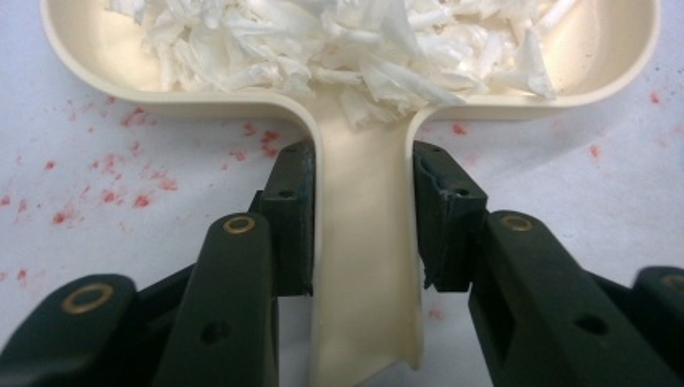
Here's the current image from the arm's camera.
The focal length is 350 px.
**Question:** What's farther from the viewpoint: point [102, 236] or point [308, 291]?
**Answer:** point [102, 236]

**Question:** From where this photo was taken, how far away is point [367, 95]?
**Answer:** 9.2 cm

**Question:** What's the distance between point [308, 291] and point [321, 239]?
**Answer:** 1.9 cm

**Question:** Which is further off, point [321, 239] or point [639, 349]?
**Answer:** point [321, 239]

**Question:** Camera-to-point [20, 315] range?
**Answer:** 10.1 cm

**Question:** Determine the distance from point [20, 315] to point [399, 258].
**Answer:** 11.0 cm

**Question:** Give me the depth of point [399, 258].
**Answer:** 9.0 cm

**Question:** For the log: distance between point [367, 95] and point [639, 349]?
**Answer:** 7.3 cm

